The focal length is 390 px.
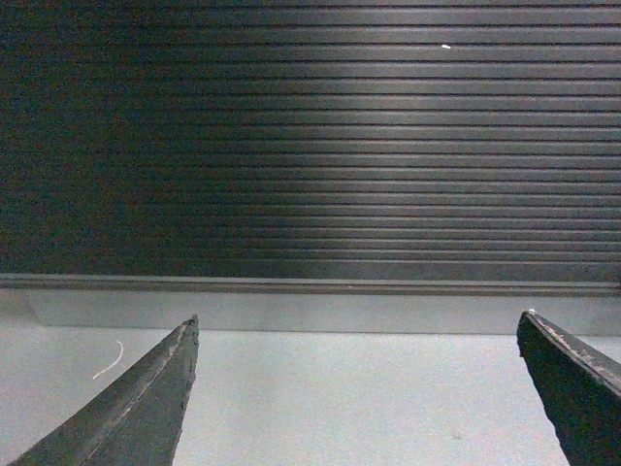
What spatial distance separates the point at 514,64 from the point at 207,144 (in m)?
0.47

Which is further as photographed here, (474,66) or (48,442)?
(474,66)

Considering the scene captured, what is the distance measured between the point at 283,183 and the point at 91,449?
60.6cm

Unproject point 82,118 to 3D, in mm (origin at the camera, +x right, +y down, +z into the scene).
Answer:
(-373, -193, 614)

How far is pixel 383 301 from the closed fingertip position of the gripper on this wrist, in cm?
66.1

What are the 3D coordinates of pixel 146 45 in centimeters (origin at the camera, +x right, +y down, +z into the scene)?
(-24.5, -27.9, 55.2)

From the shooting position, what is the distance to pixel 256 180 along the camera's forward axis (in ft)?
2.14

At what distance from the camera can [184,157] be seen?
2.092 ft

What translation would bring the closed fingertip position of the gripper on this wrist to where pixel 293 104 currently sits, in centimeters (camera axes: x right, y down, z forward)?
(-4.6, -23.0, 48.9)

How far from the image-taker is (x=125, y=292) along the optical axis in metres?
0.77

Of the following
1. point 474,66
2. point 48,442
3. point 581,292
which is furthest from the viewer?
point 581,292

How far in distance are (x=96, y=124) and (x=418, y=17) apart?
0.51 m

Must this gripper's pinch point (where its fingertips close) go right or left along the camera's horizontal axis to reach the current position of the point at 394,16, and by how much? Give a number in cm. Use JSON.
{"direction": "right", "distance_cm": 9.6}

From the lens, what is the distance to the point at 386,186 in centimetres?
65.2

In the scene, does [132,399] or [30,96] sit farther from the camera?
[30,96]

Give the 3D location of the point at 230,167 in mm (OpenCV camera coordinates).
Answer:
(-145, -121, 644)

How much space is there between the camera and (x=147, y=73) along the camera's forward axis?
1.889ft

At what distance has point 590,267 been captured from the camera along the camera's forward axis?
2.340ft

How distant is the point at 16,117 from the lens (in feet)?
2.03

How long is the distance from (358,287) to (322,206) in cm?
18.7

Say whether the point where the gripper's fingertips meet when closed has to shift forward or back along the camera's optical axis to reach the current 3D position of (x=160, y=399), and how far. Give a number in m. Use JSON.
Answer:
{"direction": "back", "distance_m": 0.022}

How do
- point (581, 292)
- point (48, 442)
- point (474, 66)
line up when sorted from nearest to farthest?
point (48, 442), point (474, 66), point (581, 292)

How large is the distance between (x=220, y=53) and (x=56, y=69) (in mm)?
253

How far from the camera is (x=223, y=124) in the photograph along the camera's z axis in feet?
2.01

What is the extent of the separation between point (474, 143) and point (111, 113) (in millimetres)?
574

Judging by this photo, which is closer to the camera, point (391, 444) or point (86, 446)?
point (86, 446)

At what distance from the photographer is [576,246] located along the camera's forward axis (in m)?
0.69
